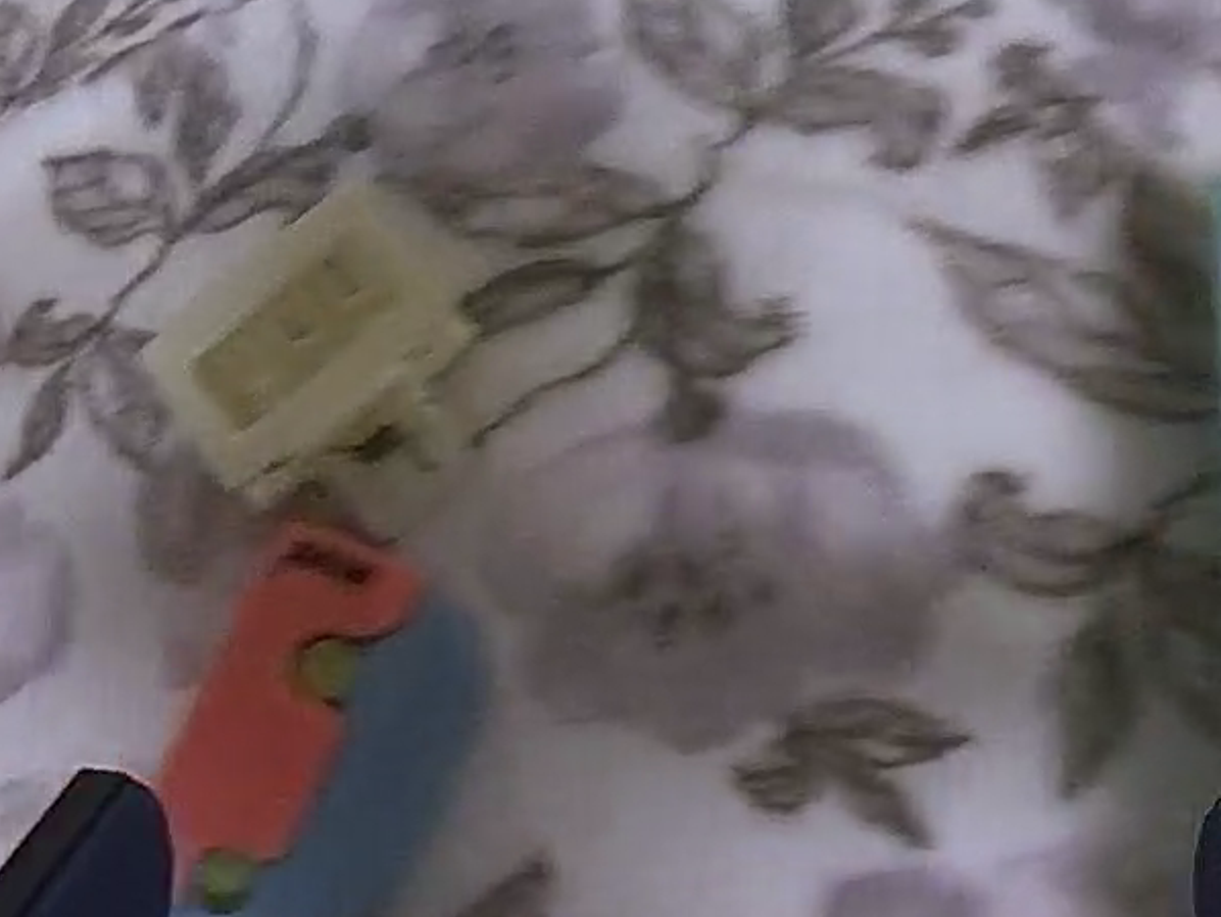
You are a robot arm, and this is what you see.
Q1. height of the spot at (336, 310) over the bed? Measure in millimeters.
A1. around 24 mm

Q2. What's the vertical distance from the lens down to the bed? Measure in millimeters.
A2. around 185 mm

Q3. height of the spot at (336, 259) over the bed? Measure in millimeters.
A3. around 26 mm

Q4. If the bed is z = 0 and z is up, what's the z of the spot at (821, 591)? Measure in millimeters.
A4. around 0 mm

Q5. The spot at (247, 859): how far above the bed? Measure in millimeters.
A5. around 18 mm

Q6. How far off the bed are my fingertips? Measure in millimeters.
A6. around 57 mm

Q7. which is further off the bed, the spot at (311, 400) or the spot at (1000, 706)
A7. the spot at (311, 400)

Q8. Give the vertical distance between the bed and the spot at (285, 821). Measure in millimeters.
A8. around 18 mm

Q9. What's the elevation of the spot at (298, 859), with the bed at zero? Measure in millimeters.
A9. around 16 mm

